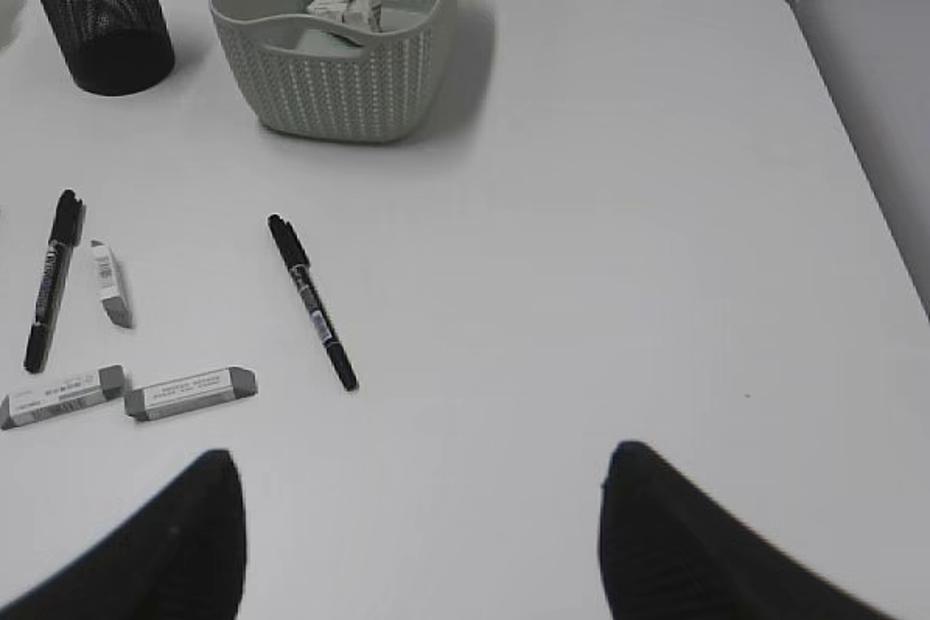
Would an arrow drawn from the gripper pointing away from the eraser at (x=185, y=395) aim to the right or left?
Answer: Right
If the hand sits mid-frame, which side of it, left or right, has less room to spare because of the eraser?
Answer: Left
